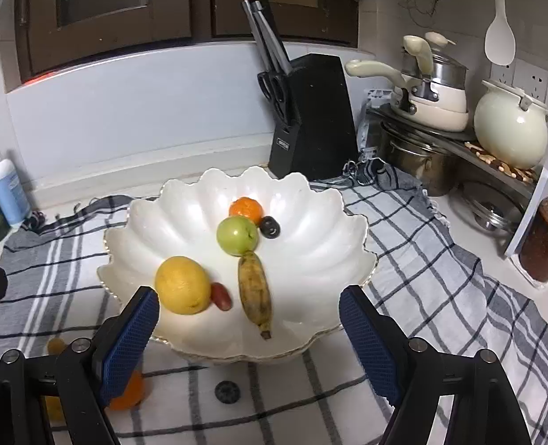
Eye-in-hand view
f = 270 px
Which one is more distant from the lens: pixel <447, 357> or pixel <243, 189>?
Pixel <243, 189>, it's more distant.
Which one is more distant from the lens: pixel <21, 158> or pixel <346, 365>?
Pixel <21, 158>, it's more distant.
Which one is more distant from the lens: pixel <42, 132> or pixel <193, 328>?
Pixel <42, 132>, it's more distant.
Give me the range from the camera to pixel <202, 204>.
Maybe 373 millimeters.
